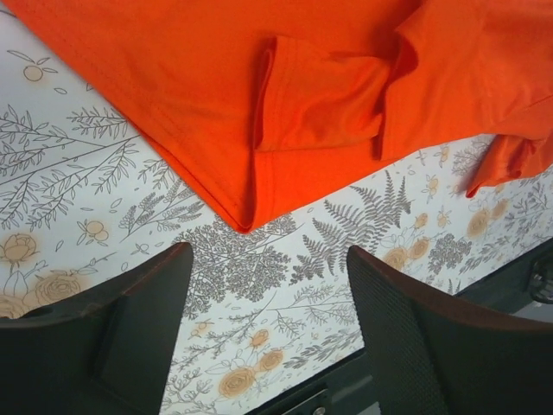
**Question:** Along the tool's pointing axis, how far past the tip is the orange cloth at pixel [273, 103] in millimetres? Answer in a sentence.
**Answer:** Only counting the approach direction, the orange cloth is forward of the fingertip plane by 126mm.

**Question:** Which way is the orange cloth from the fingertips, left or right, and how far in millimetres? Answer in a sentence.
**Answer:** Relative to the jaws, the side-to-side position of the orange cloth is 3mm right.

